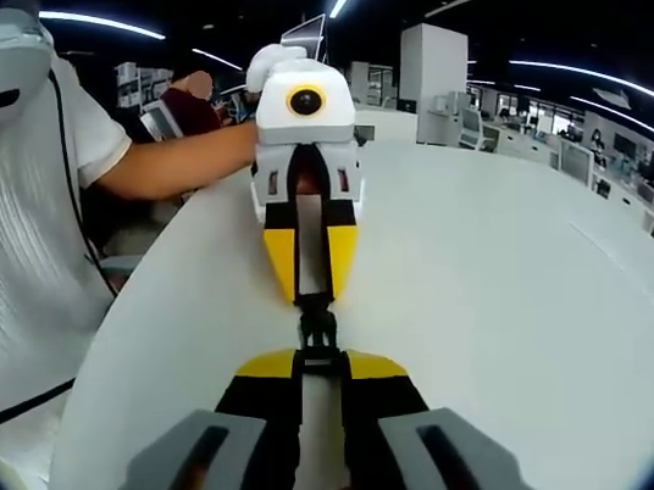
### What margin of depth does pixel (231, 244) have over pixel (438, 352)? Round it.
10 cm.

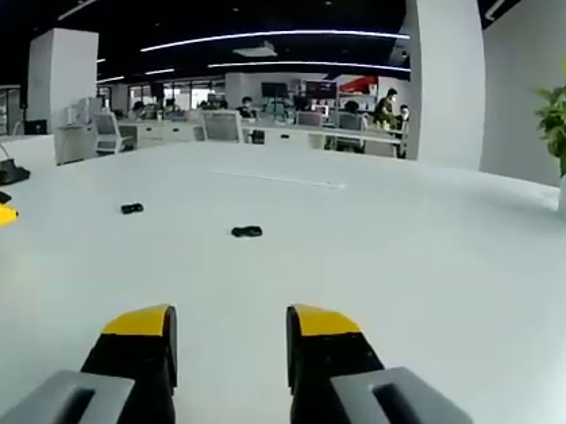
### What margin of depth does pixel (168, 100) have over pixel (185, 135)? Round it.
180 cm.

